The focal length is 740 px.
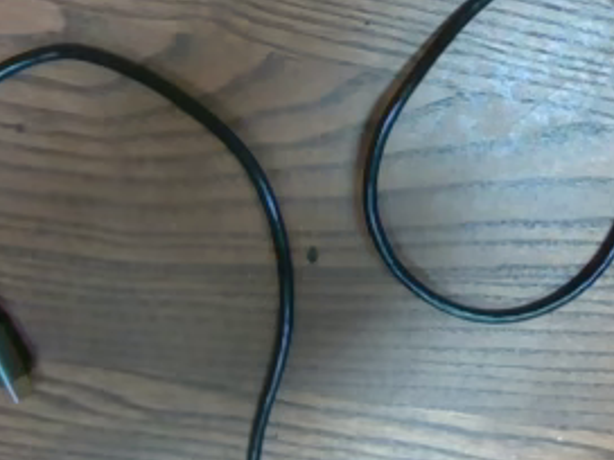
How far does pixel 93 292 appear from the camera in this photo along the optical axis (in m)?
0.280

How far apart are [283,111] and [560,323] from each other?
0.128m

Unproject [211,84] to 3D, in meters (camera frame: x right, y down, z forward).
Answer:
(-0.030, -0.049, 0.264)

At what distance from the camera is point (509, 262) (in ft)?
0.867

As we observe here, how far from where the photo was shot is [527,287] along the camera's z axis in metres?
0.265

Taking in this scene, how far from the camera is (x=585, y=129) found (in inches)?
9.99

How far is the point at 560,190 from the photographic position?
258 mm

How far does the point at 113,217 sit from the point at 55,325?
45 mm

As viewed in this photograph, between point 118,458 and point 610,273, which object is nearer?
point 610,273

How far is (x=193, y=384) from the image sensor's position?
28.2cm

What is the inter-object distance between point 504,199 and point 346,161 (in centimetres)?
5.8

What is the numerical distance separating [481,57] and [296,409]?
0.146 m

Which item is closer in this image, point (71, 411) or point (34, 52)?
point (34, 52)

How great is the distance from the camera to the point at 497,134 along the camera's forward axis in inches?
10.12

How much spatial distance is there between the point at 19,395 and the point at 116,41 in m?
0.129

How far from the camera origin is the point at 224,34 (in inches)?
10.27

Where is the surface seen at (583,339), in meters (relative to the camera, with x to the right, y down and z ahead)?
(0.106, 0.042, 0.266)

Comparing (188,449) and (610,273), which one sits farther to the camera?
(188,449)

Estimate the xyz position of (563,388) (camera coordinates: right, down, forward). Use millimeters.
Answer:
(99, 62, 270)

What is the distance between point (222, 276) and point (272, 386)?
45 mm

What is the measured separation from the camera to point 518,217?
26.1 centimetres
